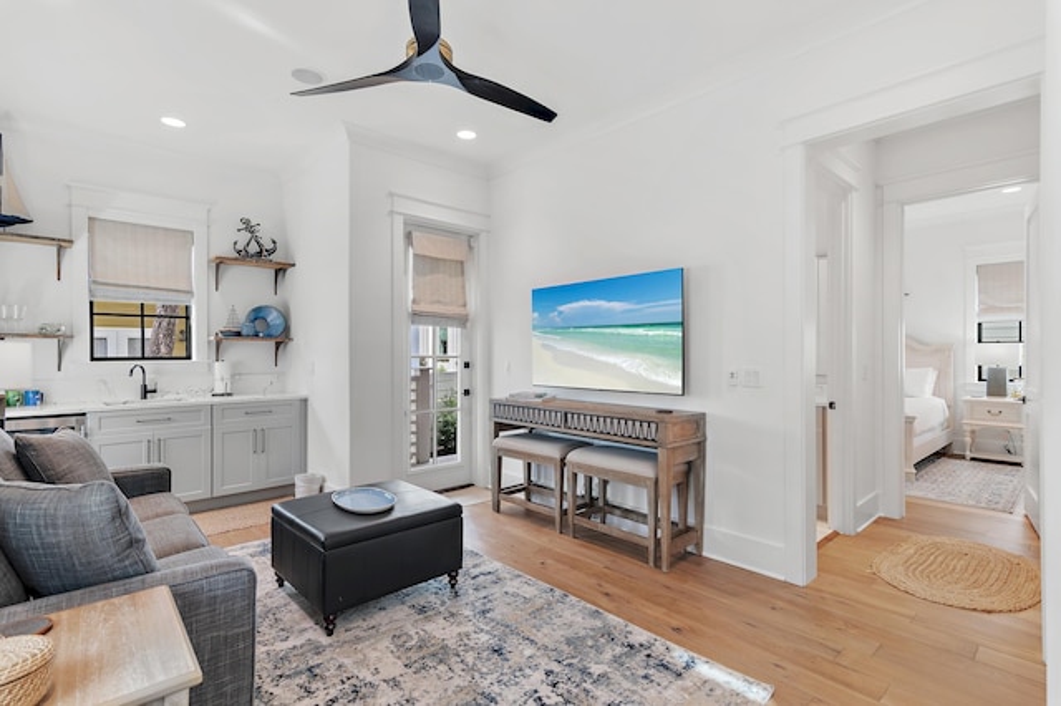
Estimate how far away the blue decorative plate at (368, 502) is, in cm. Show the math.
Edge pixels: (331, 500), (396, 500)
True size ≈ 32.2 cm
Size in the image = 396 - 331 = 65 px
Focal length ≈ 560 px
Distance = focal length · true size / size in the image = 560 · 32.2 / 65 = 277.4 cm
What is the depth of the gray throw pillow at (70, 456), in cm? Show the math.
Edge pixels: (14, 436), (113, 481)
True size ≈ 42.9 cm
Size in the image = √((113 - 14)² + (481 - 436)²) = 109 px
Distance = focal length · true size / size in the image = 560 · 42.9 / 109 = 220.4 cm
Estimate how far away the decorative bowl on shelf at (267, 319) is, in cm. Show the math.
Edge pixels: (242, 323), (287, 323)
True size ≈ 39.9 cm
Size in the image = 287 - 242 = 45 px
Distance = focal length · true size / size in the image = 560 · 39.9 / 45 = 496.5 cm
